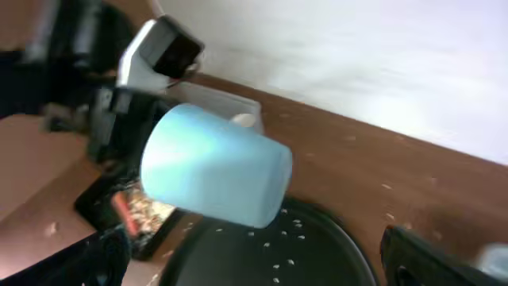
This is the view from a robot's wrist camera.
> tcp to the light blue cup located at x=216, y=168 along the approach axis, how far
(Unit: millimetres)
Around 62 millimetres.
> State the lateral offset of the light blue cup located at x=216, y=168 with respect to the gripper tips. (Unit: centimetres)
2.2 centimetres to the left.
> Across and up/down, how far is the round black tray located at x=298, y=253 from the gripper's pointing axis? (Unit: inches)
3.1 inches to the right; 11.0 inches down.
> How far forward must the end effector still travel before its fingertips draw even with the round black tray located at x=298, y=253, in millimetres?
Around 247 millimetres.
